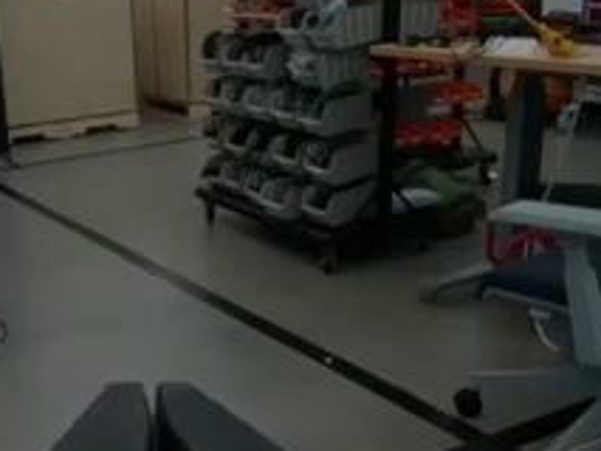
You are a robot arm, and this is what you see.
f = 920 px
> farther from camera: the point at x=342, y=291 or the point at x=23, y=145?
point at x=23, y=145
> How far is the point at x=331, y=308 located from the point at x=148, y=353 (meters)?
0.70
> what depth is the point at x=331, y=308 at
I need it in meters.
3.20
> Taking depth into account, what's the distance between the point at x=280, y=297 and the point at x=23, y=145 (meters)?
2.93
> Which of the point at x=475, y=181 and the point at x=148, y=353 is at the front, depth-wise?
point at x=148, y=353
